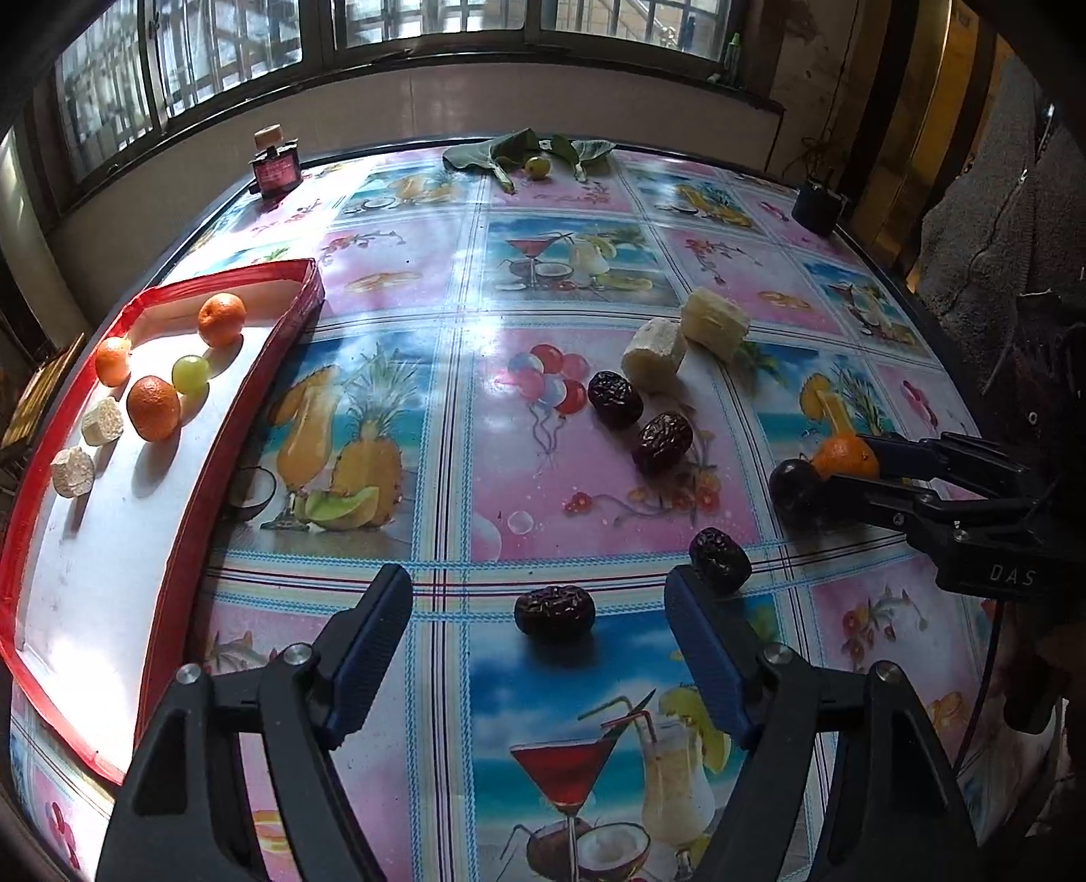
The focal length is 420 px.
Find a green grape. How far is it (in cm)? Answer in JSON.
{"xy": [190, 374], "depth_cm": 17.2}
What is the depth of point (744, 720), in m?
0.061
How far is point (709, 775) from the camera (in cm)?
11.0
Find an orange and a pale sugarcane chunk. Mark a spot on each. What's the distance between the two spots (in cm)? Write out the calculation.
Orange: pixel (220, 319), depth ≈ 18.6 cm
Pale sugarcane chunk: pixel (653, 353), depth ≈ 18.1 cm
Gap in the image plane ≈ 24.5 cm
Depth gap = 18.6 - 18.1 = 0.5 cm
Straight-line distance = √(gap in the image plane² + depth gap²) = √(24.5² + 0.5²) = 24.5 cm
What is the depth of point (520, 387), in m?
0.197
